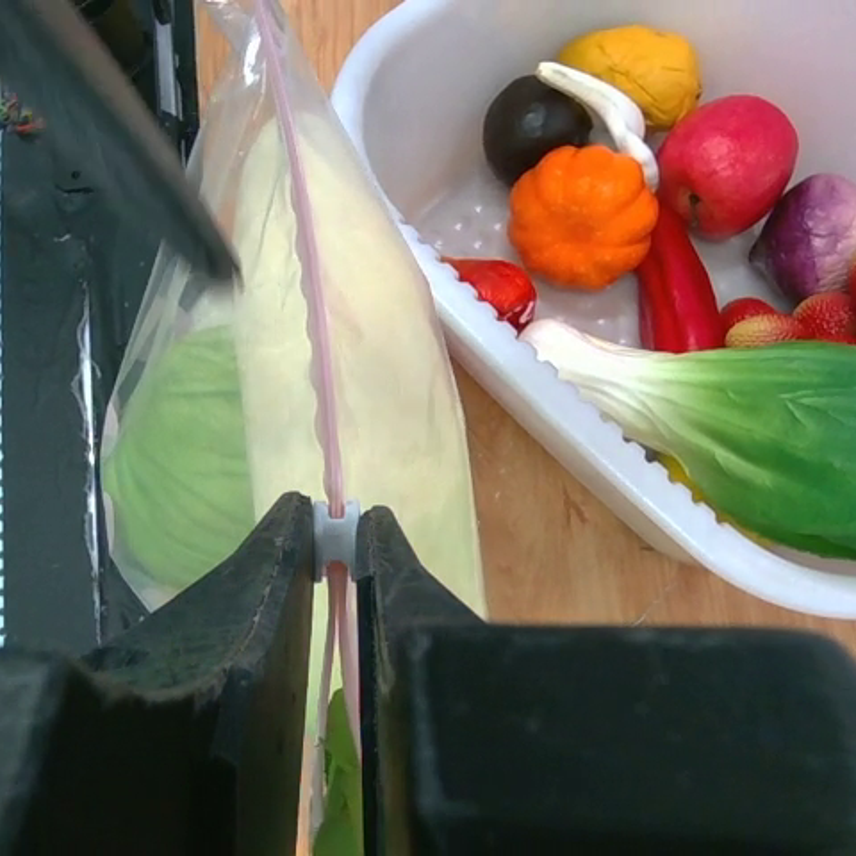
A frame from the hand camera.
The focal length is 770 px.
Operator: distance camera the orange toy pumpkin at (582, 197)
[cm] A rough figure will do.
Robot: Around 41 centimeters.
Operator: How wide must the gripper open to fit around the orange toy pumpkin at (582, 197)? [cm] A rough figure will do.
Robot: Around 8 centimeters, I'd say.
